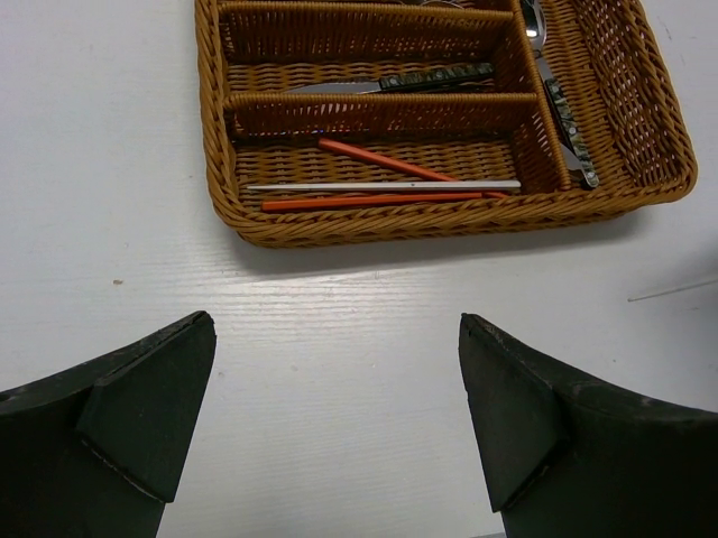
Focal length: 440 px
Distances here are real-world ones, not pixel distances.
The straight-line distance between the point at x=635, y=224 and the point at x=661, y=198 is 0.068m.
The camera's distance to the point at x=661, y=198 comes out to 0.350m.
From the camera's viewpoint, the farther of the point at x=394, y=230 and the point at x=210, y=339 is the point at x=394, y=230.
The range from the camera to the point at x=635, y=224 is 0.414m.
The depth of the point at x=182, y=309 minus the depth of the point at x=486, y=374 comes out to 0.212m.
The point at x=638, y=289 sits 0.395m from the camera.
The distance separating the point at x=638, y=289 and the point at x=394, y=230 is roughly 0.237m.
